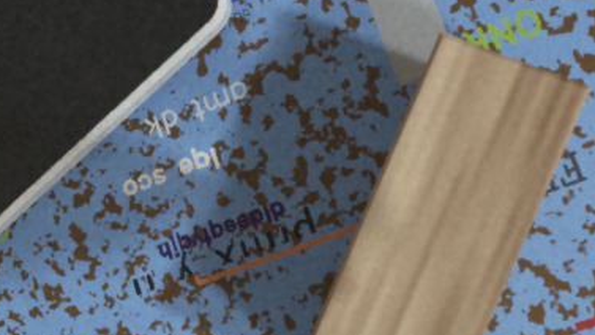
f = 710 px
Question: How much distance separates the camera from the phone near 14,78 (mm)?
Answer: 215 millimetres

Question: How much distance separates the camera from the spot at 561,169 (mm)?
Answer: 191 millimetres

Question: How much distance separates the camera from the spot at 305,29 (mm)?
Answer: 206 millimetres

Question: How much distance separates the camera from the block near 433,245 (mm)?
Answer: 149 millimetres

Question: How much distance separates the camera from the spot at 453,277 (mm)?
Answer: 148 millimetres

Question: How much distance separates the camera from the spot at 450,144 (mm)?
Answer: 149 millimetres

